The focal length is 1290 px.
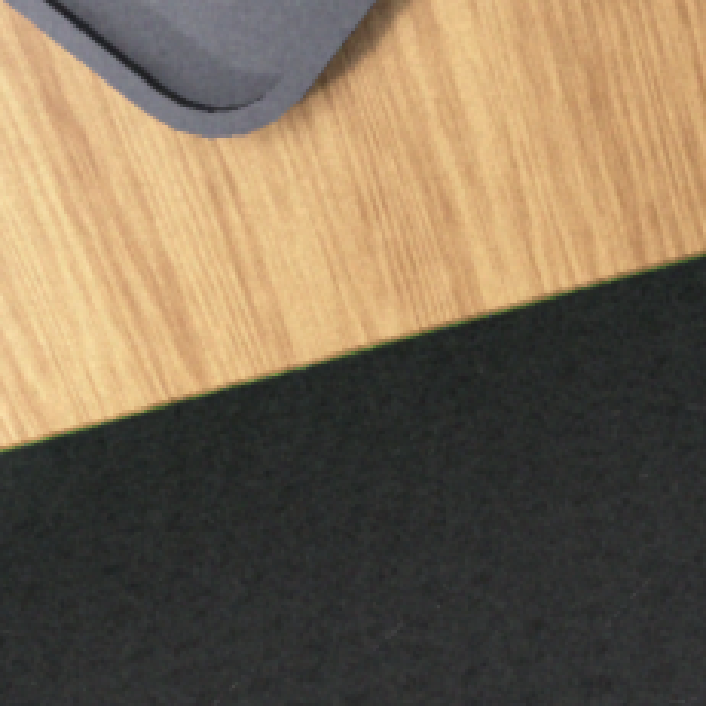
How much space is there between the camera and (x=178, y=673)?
0.85 meters

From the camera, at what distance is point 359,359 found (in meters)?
1.32

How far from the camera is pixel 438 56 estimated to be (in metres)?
0.36

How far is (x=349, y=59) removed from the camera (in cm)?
36.6

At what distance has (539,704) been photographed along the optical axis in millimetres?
683
